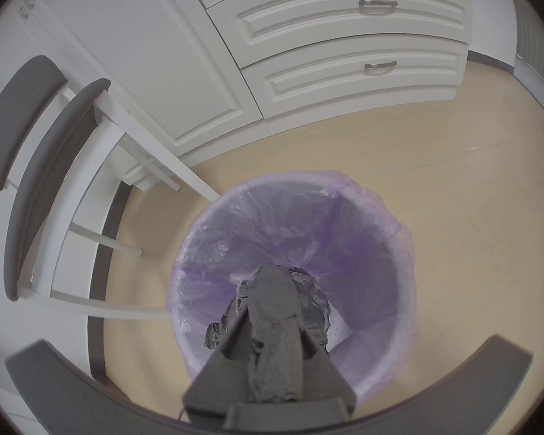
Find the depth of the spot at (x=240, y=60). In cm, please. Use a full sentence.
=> From the lens, the spot at (x=240, y=60) is about 31.5 centimetres away.
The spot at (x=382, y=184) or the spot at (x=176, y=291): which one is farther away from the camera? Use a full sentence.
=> Between the spot at (x=382, y=184) and the spot at (x=176, y=291), the greater distance from the camera belongs to the spot at (x=382, y=184).
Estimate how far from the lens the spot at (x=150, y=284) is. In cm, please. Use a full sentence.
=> From where the picture was taken, the spot at (x=150, y=284) is about 49.4 centimetres away.
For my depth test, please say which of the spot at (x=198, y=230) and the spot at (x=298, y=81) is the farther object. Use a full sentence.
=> For the spot at (x=198, y=230) versus the spot at (x=298, y=81), the deeper object is the spot at (x=298, y=81).
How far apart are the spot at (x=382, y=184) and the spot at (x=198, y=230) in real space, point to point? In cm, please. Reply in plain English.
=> Straight-line distance, the spot at (x=382, y=184) to the spot at (x=198, y=230): 41.9 centimetres.
